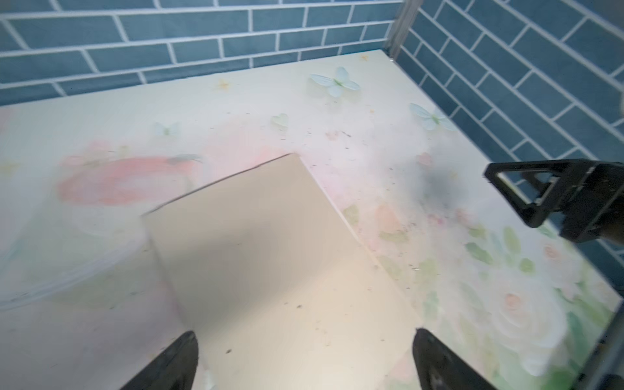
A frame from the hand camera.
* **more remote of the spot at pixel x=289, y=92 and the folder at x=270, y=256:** The spot at pixel x=289, y=92
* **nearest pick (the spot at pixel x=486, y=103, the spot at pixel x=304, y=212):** The spot at pixel x=304, y=212
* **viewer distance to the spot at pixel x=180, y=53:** 0.413 m
